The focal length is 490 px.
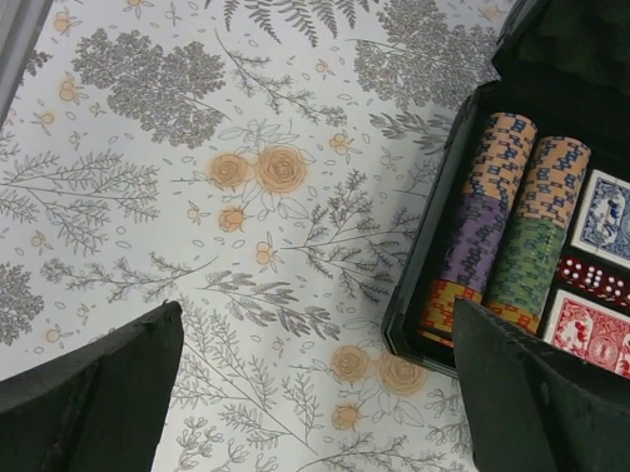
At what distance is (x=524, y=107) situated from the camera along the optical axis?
0.362m

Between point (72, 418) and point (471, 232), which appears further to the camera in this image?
point (471, 232)

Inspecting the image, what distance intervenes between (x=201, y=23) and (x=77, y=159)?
0.493 feet

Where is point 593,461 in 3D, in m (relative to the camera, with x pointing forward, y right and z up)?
(0.071, 0.042, -0.034)

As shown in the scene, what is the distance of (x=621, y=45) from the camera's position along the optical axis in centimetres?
31.1

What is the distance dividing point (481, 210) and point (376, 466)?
202 millimetres

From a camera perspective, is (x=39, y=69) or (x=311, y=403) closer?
(x=311, y=403)

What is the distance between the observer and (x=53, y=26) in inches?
15.80

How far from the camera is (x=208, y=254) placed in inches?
14.81

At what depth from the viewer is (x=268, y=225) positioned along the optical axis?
0.383m

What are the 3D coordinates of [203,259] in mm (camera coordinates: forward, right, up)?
(375, -85, -18)

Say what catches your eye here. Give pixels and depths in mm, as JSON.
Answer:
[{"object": "chips", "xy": [500, 205], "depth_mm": 350}]

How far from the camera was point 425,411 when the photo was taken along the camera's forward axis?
14.39 inches

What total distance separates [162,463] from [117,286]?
13.3 centimetres

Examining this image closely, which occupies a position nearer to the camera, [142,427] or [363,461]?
[142,427]

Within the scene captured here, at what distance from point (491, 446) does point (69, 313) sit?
333 millimetres

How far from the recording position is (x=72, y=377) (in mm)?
88

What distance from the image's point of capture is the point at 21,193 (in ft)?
1.231
